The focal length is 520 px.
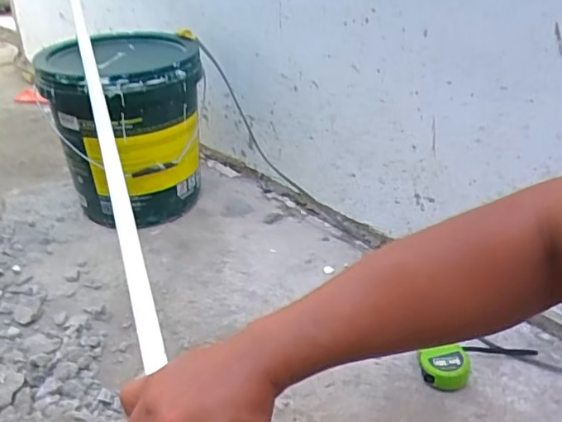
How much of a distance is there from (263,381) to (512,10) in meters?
0.584

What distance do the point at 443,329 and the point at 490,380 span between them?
1.384 feet

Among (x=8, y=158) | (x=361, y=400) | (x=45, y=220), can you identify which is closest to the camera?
(x=361, y=400)

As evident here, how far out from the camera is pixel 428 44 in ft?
2.621

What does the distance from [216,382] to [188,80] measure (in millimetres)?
693

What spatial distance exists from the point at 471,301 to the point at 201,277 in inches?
24.18

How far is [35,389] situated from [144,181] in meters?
0.428

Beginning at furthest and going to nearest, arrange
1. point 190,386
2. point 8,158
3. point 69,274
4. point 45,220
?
point 8,158 > point 45,220 > point 69,274 > point 190,386

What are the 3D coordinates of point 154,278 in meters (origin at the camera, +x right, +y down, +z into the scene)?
(-0.223, 0.120, 0.923)

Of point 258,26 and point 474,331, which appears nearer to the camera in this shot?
point 474,331

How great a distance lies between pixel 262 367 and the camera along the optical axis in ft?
1.266

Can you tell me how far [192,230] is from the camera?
40.64 inches

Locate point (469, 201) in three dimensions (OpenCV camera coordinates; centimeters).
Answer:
(29.2, -1.5, 82.1)

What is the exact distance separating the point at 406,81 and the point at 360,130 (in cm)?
12.5

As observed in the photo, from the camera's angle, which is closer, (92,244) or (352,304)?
(352,304)

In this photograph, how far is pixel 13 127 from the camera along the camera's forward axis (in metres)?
1.464

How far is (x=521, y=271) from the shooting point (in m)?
0.363

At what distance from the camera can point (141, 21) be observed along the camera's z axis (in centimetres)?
134.3

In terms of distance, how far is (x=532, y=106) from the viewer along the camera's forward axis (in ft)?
2.298

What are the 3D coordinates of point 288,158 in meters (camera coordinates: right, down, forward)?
(0.014, -0.107, 1.076)

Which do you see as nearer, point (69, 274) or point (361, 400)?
point (361, 400)

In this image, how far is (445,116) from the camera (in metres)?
0.796

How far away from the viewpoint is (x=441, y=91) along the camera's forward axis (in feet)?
2.584
